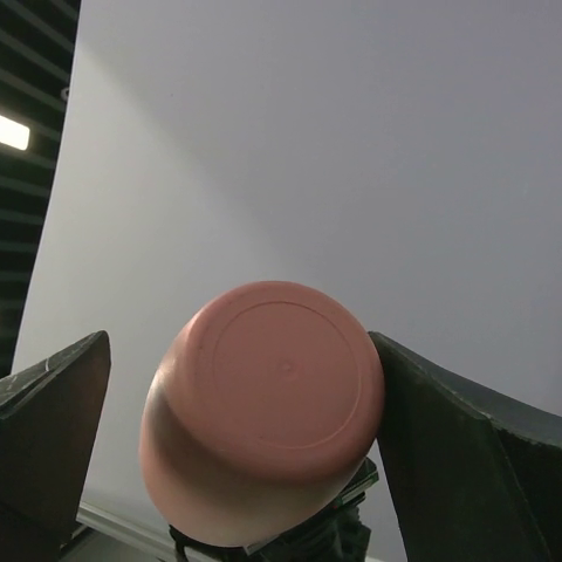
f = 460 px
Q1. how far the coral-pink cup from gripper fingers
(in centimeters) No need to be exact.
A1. 4 centimeters

